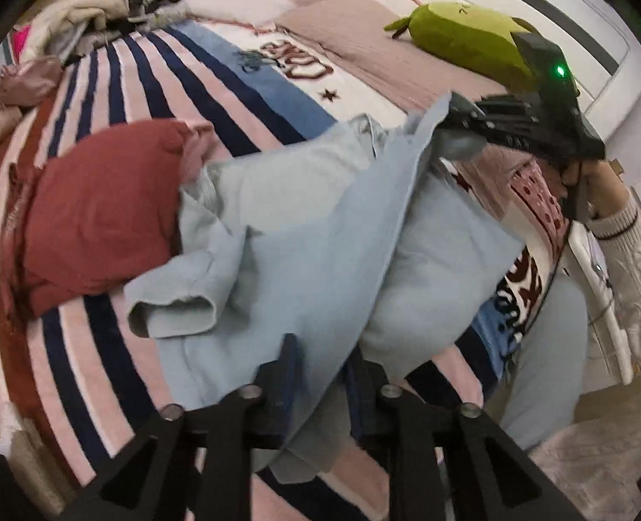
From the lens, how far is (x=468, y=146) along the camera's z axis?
8.89 inches

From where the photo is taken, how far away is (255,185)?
251 millimetres

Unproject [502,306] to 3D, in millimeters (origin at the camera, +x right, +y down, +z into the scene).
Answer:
(209, 50, 246)

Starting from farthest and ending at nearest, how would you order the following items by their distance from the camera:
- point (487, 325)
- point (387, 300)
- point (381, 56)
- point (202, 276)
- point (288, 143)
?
point (381, 56), point (288, 143), point (487, 325), point (387, 300), point (202, 276)

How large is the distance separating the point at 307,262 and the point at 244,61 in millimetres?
474

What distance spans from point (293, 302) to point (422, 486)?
13.0 centimetres

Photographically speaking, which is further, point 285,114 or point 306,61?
point 306,61

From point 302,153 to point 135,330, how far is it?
0.790 ft

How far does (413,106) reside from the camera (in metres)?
0.350

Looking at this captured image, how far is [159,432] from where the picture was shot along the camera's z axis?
4.9 centimetres

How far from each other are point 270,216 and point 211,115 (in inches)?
8.12

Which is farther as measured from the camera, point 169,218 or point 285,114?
point 285,114

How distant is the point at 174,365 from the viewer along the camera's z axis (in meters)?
0.155

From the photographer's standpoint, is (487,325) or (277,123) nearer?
(487,325)

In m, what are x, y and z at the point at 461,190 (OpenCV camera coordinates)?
(0.163, -0.084, 0.267)

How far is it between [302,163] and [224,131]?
0.392 feet

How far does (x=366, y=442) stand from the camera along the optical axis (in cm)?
6.0

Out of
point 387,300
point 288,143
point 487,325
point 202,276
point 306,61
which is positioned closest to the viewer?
point 202,276

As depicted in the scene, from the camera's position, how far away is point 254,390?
0.238 feet

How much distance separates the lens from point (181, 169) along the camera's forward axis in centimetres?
19.5

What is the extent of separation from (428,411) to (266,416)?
0.154 ft

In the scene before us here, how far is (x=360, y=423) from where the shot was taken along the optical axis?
0.207ft

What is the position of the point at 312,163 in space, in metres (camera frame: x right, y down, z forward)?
(-0.008, -0.105, 0.273)
